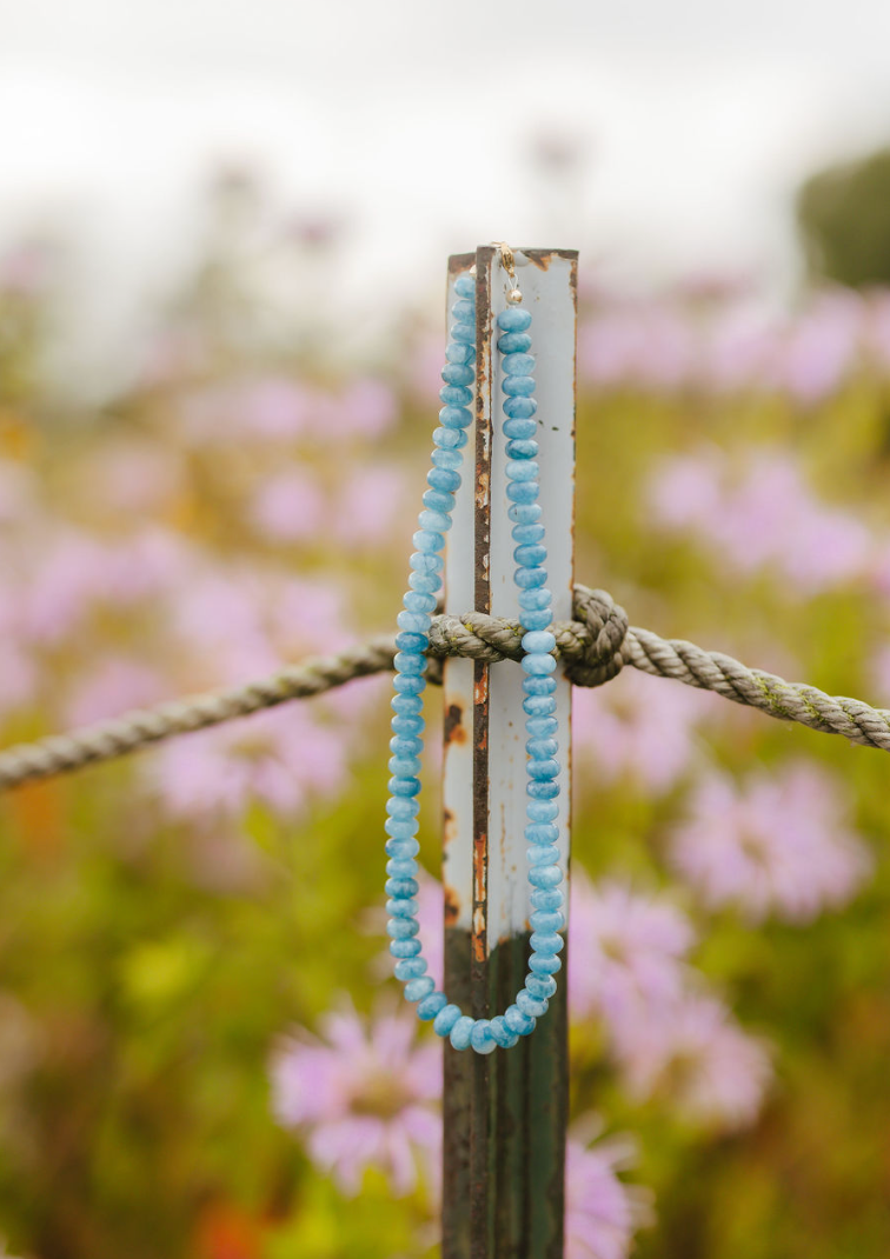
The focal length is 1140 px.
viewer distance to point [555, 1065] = 36.0 centimetres
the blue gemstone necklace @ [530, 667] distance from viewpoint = 30.5 centimetres
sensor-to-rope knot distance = 32.9 centimetres
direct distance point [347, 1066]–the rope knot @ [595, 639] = 24.6 centimetres
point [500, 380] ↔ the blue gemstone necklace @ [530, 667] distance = 7.9 centimetres
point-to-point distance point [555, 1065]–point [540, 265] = 24.3 centimetres
